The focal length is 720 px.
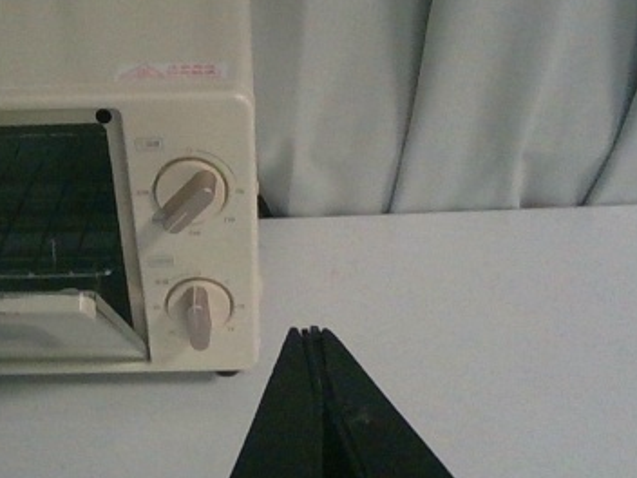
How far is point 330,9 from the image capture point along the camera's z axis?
49.3cm

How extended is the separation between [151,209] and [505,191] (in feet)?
1.169

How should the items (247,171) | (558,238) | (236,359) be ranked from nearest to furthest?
(247,171)
(236,359)
(558,238)

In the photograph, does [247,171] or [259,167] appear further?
[259,167]

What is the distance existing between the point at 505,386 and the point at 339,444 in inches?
16.12

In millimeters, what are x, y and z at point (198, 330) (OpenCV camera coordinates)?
(-63, 47, 376)

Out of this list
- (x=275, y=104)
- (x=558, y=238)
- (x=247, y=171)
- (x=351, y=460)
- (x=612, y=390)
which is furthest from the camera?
(x=558, y=238)

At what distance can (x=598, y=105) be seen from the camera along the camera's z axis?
0.577 metres

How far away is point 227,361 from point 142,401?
65 millimetres

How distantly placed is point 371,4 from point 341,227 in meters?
0.184

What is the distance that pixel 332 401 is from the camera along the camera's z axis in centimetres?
8.3

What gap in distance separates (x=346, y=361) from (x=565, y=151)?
54.9cm

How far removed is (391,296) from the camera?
532 mm

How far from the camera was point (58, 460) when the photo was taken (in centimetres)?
39.7

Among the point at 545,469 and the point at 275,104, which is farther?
the point at 275,104

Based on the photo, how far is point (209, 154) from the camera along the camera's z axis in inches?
13.33

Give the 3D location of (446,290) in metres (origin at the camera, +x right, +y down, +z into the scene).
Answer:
(0.090, 0.036, 0.542)

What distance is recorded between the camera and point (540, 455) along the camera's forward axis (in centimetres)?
42.7

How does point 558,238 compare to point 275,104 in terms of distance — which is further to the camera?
point 558,238

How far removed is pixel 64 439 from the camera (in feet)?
1.338

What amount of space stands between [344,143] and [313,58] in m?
0.080

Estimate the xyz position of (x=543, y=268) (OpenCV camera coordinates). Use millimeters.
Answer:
(166, 21, 568)

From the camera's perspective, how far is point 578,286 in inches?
21.75
